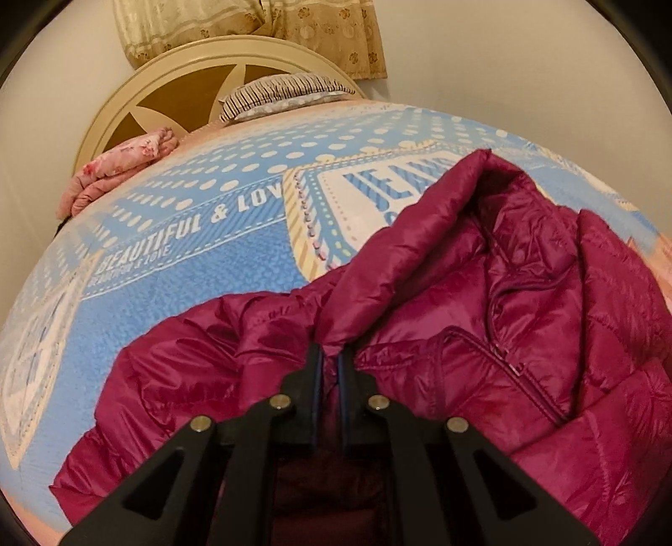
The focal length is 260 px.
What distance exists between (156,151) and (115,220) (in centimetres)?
51.5

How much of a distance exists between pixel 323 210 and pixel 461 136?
1.327 feet

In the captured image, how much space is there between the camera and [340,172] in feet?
0.988

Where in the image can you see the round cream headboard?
[168, 84]

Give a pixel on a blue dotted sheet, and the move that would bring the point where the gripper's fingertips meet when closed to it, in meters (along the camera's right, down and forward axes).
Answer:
(189,252), offset (-0.134, -0.068, 0.092)

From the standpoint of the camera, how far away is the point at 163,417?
87 millimetres

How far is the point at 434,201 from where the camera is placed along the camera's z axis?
0.425 feet

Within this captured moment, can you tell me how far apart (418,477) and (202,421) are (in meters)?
0.061

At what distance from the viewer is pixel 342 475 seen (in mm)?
75

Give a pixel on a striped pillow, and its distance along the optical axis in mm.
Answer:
(282, 95), 886 mm

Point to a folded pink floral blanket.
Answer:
(118,172)

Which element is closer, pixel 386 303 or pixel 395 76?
pixel 386 303

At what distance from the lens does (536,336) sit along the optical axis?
10.1cm

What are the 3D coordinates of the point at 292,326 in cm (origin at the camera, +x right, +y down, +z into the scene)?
(-1.8, 2.0, 12.3)

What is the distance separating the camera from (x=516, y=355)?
9.9 centimetres

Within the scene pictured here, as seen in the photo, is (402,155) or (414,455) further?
(402,155)

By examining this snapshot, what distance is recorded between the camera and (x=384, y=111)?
0.639 metres

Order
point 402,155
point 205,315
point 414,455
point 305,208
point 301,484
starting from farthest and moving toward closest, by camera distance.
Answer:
point 402,155 > point 305,208 > point 205,315 > point 301,484 > point 414,455

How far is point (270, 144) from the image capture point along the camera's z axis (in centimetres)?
46.0

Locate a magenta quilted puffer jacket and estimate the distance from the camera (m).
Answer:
[483,303], 0.123 m

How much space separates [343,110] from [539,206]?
0.783 metres

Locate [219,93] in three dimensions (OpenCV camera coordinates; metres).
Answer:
(-0.562, -0.998, 0.961)
